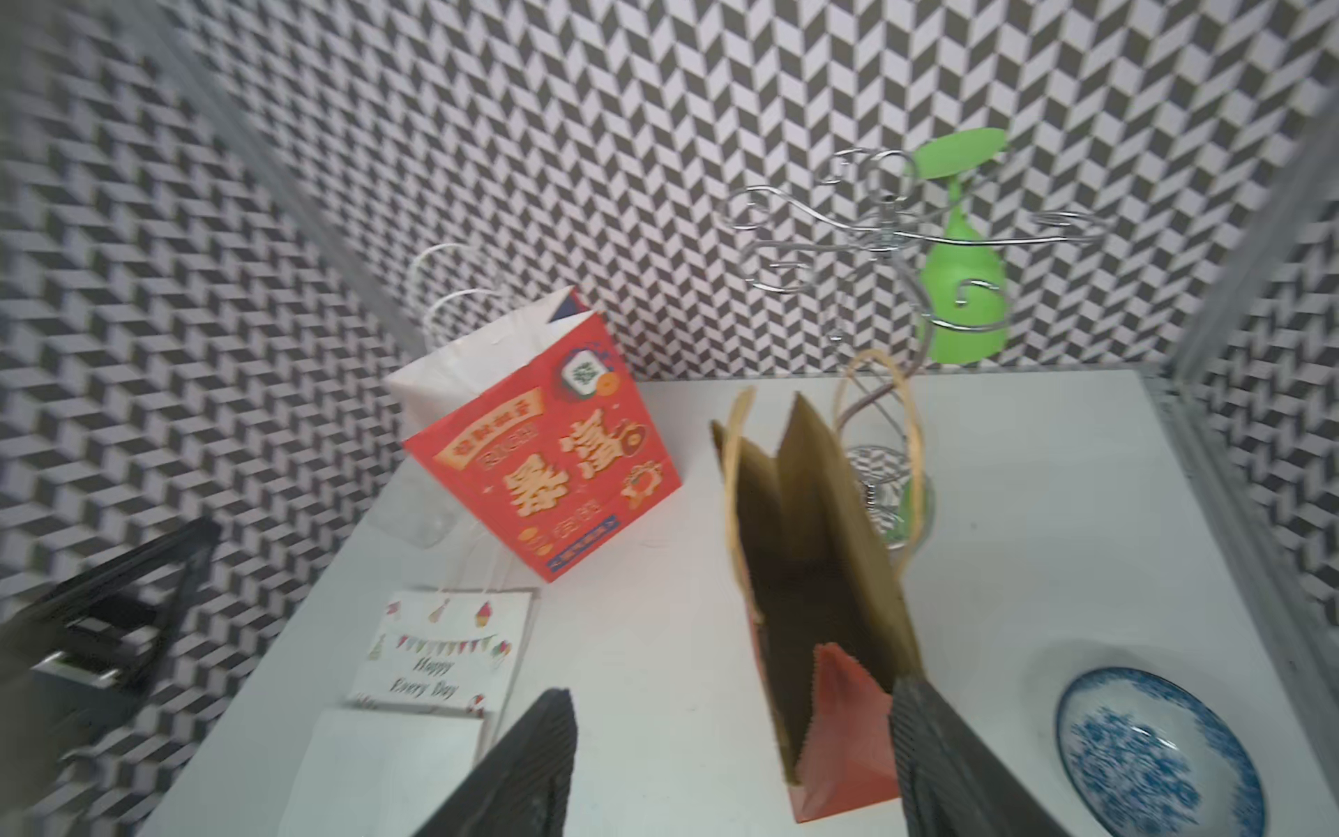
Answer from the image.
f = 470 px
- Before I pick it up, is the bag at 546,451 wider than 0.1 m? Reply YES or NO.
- YES
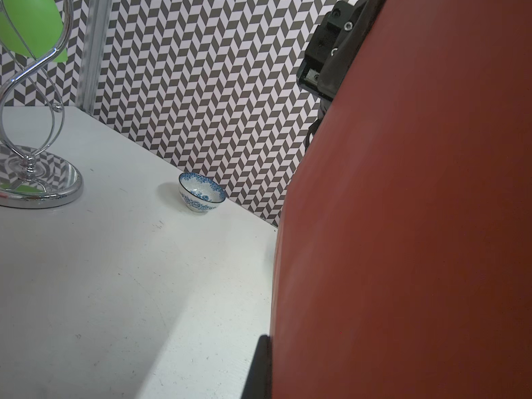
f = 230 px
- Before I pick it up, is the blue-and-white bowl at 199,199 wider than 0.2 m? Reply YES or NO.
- NO
